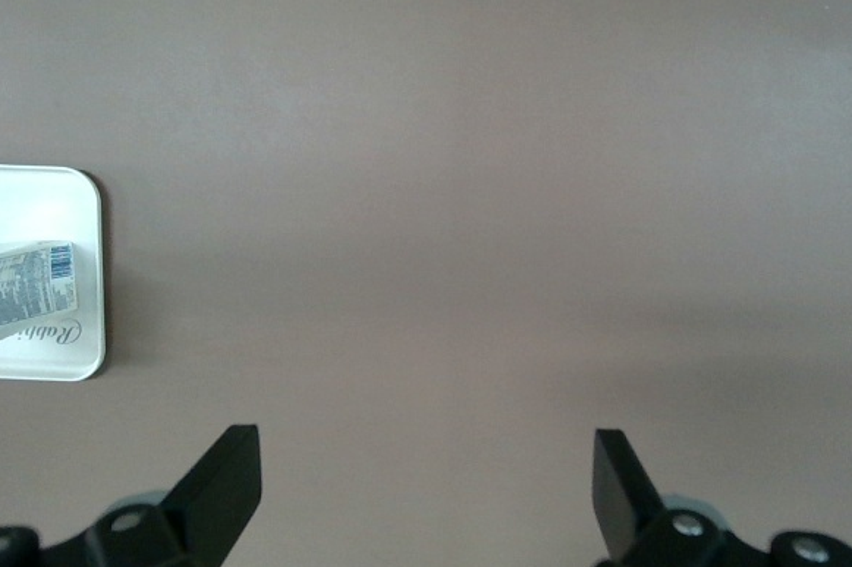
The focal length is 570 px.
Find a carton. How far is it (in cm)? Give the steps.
Position in the image: (34, 283)
Edge pixels: (37, 242), (37, 324)
Size in pixels = 324 - 242 = 82 px
Real size: about 7.8 cm
Distance from the camera = focal length * real size / size in pixels = 570 * 7.8 / 82 = 54.2 cm
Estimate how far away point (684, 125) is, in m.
0.551
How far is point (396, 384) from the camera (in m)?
0.584
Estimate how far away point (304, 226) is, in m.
0.569
